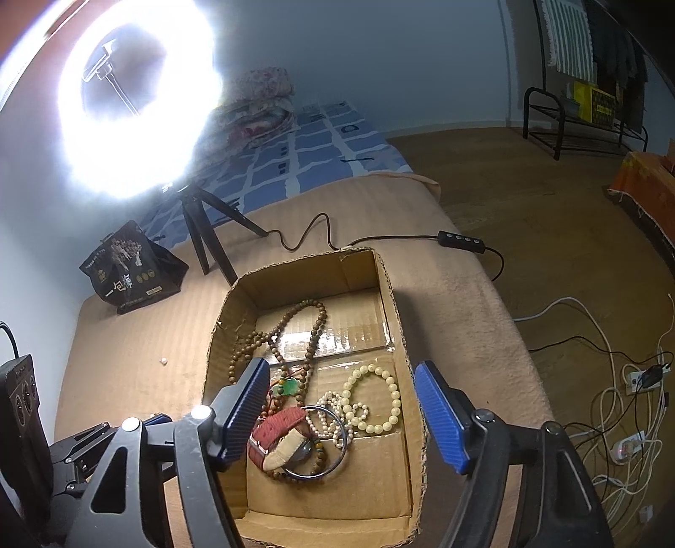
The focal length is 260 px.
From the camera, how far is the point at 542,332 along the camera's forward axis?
0.50m

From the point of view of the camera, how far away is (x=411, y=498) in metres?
0.16

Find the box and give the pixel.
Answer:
[397,304]

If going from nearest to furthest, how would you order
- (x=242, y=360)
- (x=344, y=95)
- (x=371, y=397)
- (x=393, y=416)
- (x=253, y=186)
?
(x=393, y=416) → (x=371, y=397) → (x=242, y=360) → (x=253, y=186) → (x=344, y=95)

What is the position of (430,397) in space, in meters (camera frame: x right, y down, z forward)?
(0.036, 0.042, 0.093)

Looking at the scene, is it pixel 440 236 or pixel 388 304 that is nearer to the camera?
pixel 388 304

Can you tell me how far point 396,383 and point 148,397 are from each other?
0.35 meters

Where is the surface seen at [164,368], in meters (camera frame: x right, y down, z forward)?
(-0.263, 0.113, 0.315)

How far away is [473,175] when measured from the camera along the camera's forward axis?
98.3cm

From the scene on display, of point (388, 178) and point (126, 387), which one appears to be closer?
point (126, 387)

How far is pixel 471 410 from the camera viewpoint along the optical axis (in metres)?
0.08

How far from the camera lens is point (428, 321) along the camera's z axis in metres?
0.27

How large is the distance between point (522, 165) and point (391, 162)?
100.3cm

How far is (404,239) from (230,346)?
263 mm

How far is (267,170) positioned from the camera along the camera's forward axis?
0.69m

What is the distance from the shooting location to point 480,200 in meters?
0.87

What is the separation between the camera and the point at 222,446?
0.211 feet

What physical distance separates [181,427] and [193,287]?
16.09 inches
